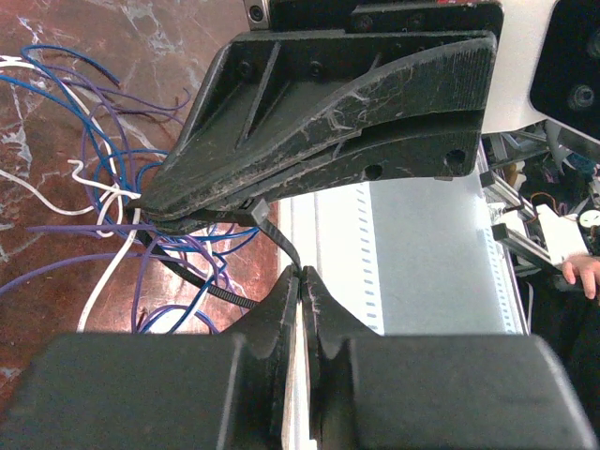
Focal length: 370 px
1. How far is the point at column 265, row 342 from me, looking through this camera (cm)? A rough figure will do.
~7 centimeters
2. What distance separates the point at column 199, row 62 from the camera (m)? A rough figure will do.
~0.30 meters
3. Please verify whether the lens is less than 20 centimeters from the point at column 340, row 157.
Yes
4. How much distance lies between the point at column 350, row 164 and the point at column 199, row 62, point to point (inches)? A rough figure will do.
~9 inches
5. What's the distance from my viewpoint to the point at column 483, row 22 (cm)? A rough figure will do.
~11 centimeters
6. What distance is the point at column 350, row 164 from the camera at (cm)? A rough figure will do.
~13 centimeters
